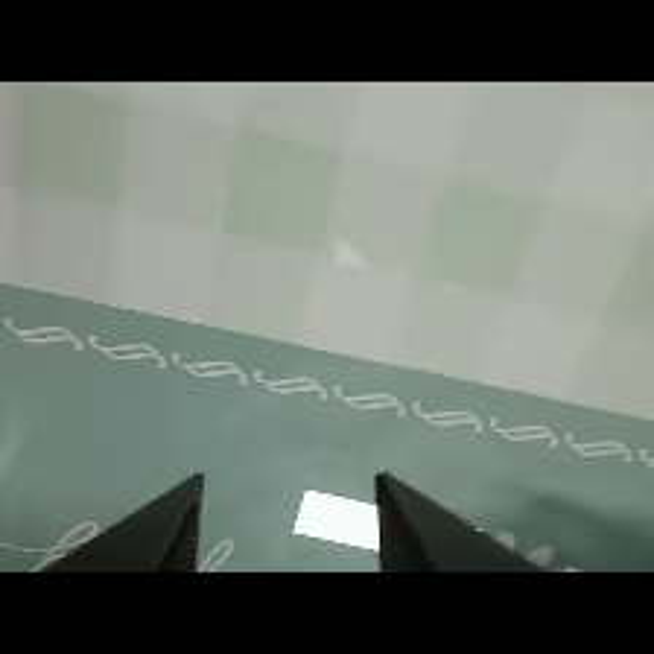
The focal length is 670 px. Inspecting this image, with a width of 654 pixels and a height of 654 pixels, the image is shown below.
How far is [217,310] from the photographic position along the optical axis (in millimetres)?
291

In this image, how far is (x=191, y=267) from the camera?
28.3 cm

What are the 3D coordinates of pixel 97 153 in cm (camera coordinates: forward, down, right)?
(26.1, -8.2, -7.3)

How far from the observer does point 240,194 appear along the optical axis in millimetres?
269

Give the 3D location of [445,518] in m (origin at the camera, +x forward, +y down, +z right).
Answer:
(0.159, 0.037, 0.038)

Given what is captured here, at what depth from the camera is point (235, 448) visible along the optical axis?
0.318m

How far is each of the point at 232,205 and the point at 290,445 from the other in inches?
4.54

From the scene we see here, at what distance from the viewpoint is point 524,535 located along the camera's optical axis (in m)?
0.348

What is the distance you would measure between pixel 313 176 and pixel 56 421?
16.3cm

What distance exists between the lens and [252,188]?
0.879ft

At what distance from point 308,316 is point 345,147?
0.073 meters

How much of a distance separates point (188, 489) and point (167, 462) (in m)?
0.146

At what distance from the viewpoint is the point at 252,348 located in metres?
0.297

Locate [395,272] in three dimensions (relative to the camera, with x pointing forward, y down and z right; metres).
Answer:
(0.284, -0.038, 0.047)

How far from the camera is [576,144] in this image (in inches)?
10.30

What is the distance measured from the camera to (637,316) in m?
0.295

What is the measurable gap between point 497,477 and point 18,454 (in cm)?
23.3

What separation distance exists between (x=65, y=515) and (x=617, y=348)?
0.274 metres
